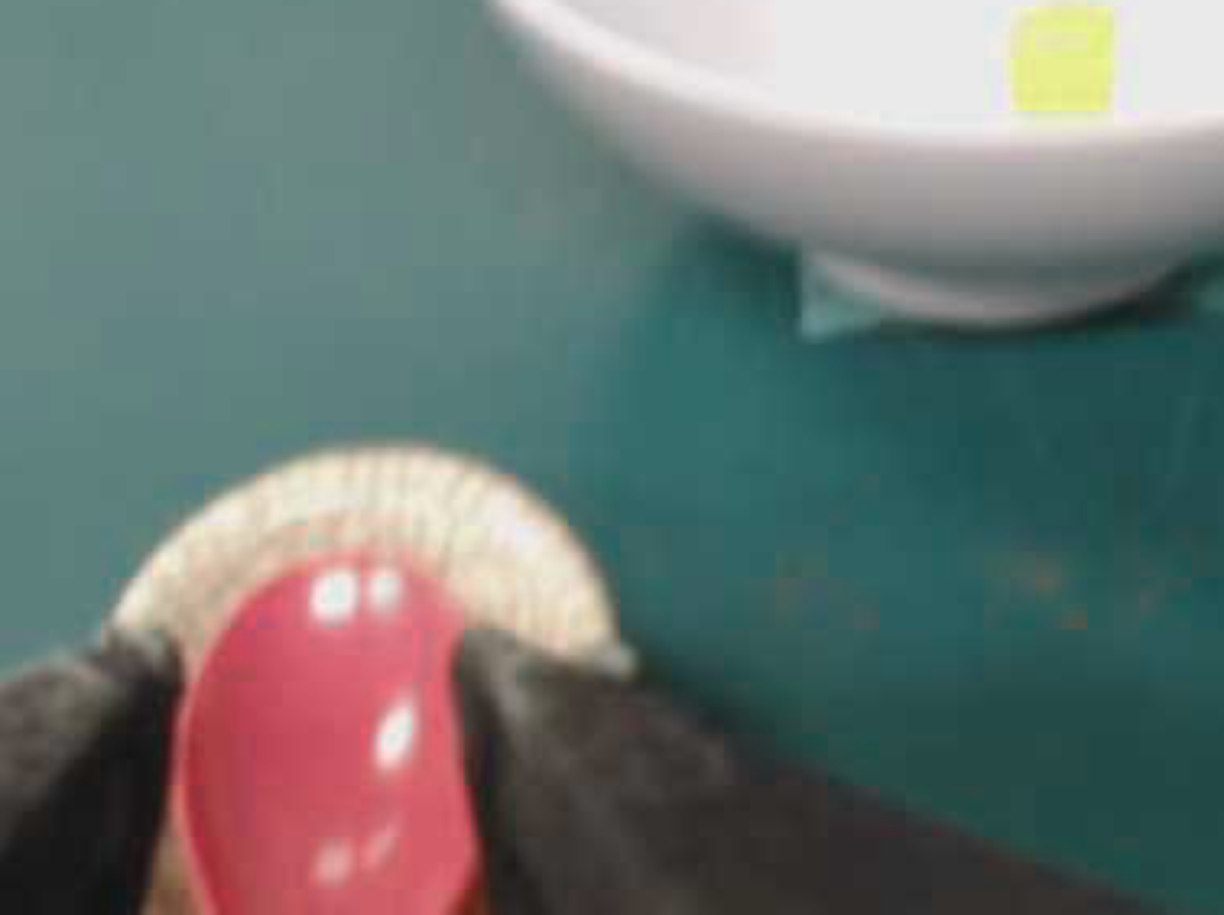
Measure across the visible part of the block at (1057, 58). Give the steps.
Actual span ≈ 1.4 cm
Edge pixels: (1011, 58), (1115, 58)
Span in the image = 1115 - 1011 = 104 px
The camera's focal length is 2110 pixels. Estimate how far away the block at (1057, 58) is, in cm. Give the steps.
Distance from the camera = focal length × actual span / span in the image = 2110 × 1.4 / 104 = 28.4 cm
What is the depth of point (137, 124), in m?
0.366
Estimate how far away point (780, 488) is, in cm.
28.8
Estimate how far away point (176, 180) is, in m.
0.354
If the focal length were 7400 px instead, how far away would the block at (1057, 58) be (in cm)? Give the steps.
Distance from the camera = focal length × actual span / span in the image = 7400 × 1.4 / 104 = 99.6 cm
